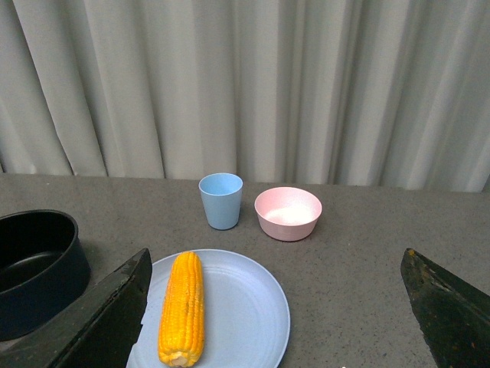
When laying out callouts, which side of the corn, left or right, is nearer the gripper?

Right

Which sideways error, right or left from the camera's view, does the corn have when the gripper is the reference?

Left

